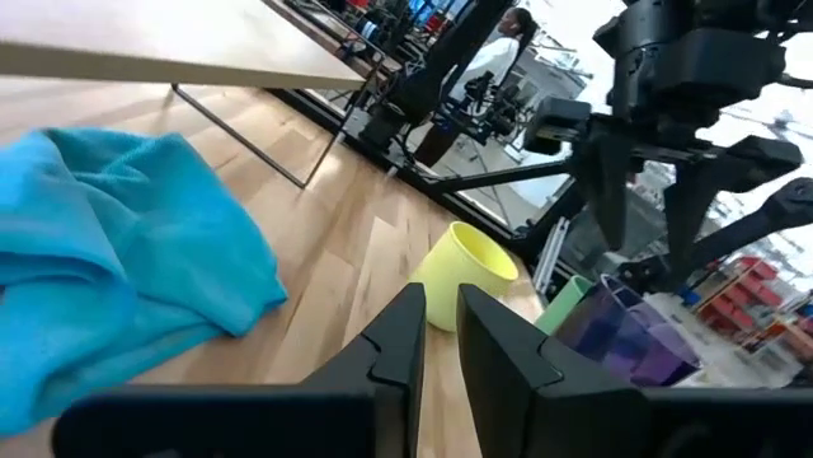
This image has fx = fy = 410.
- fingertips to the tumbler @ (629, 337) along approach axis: 6 inches.
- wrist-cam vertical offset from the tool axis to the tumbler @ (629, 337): 4 inches down.
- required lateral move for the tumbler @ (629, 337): Right.
